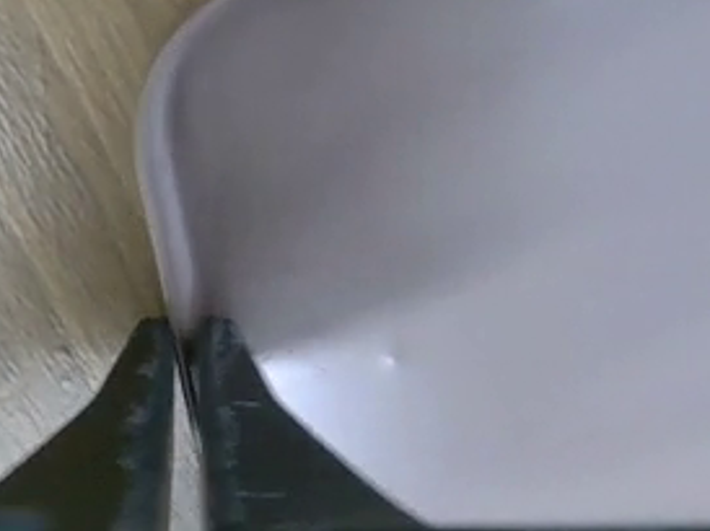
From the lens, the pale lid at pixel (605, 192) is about 16 centimeters away.
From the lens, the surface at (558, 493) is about 18 centimeters away.
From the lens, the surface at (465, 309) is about 16 centimeters away.
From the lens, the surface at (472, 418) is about 17 centimeters away.
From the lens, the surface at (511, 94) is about 15 centimeters away.
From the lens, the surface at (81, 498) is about 8 centimeters away.
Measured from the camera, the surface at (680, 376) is 17 centimeters away.
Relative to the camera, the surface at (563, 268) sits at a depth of 16 centimeters.
